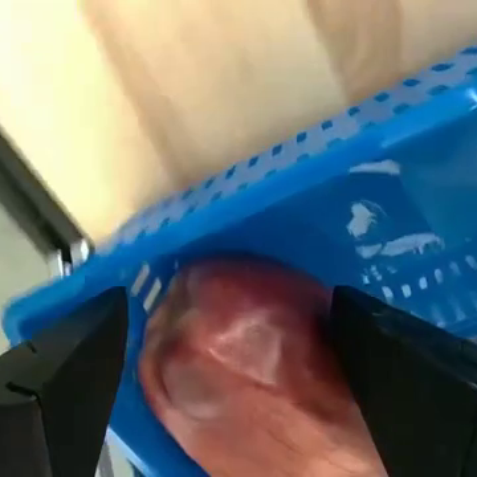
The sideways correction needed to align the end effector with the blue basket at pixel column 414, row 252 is 6.2 cm to the right.
